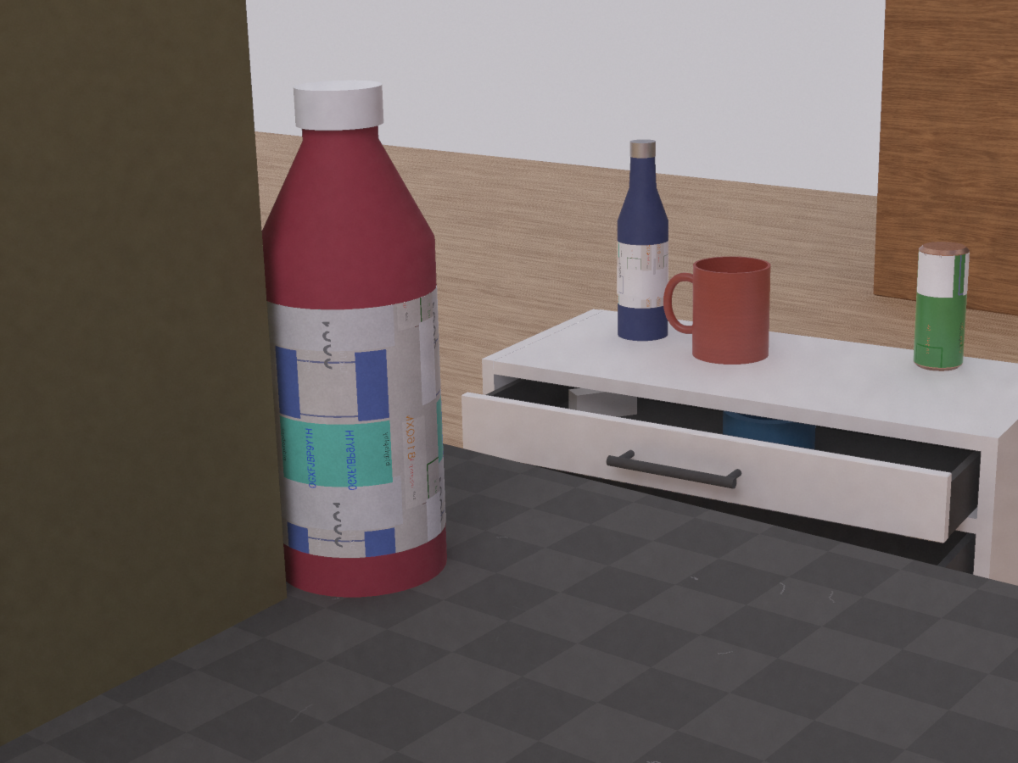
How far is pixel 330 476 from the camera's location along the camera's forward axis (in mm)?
564

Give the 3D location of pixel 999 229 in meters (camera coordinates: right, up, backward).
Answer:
(1.103, 0.342, -3.685)

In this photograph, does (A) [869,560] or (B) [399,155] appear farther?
(B) [399,155]

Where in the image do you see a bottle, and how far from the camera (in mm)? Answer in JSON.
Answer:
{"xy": [354, 357], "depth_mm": 551}

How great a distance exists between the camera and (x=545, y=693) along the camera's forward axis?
504 mm

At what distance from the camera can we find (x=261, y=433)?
0.55 m

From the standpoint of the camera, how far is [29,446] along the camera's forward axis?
0.47m

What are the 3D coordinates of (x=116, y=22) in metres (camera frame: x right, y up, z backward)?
(-0.114, 0.104, -0.476)

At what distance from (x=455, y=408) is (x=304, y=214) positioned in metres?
2.61

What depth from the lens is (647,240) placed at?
6.215 feet

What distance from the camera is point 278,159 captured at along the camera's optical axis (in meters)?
6.13

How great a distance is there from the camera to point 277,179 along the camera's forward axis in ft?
18.75

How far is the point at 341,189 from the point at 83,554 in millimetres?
146

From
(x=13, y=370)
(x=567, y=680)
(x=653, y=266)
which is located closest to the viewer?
(x=13, y=370)

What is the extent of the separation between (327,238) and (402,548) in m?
0.11

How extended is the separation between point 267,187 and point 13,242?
518.1 cm

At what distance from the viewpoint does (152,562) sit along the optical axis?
1.707 ft

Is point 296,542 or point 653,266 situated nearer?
point 296,542
